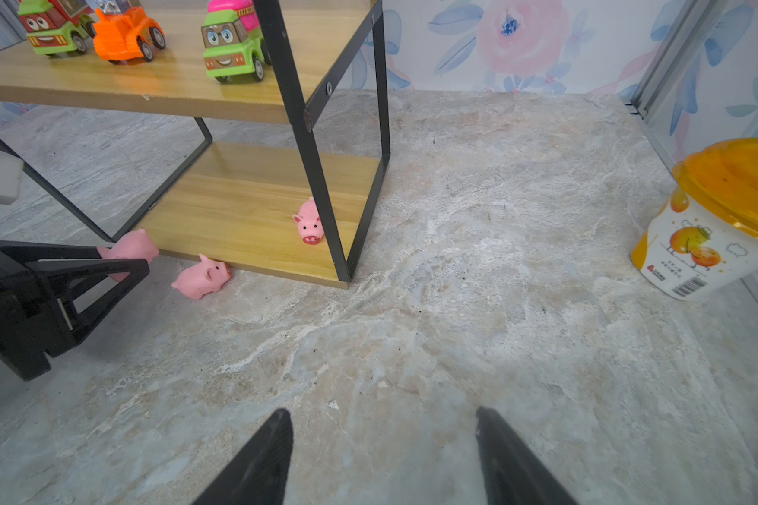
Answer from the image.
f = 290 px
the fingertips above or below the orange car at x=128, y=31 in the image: Below.
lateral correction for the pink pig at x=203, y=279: Left 175 mm.
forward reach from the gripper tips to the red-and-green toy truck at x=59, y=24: 202 mm.
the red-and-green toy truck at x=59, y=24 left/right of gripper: Left.
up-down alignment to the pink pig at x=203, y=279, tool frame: Down 59 mm.
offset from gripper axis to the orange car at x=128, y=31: Left 174 mm; up 129 mm.
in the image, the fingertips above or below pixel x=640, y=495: Above.
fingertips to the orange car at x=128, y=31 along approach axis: 187 mm.
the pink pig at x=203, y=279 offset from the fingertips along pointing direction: 187 mm.
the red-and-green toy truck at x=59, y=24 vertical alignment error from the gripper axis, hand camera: Up 136 mm.
